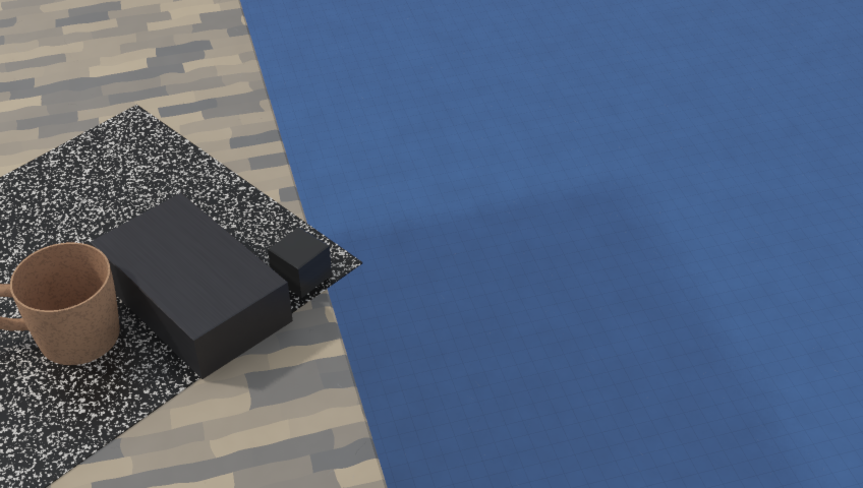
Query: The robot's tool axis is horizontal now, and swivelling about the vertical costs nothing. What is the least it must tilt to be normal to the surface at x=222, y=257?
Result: 90 degrees
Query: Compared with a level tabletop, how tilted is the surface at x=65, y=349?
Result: 84 degrees
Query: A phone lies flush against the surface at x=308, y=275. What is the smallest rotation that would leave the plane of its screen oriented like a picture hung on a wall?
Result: 0 degrees
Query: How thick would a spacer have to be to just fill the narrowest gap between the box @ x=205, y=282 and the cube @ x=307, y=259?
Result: 1.7 cm
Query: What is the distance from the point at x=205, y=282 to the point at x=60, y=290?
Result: 12.5 cm
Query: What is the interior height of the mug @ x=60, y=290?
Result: 6.3 cm
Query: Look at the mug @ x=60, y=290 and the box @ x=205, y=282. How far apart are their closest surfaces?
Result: 0.8 cm
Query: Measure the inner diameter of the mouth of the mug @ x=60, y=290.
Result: 7.1 cm
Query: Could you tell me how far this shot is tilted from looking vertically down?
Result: 46 degrees
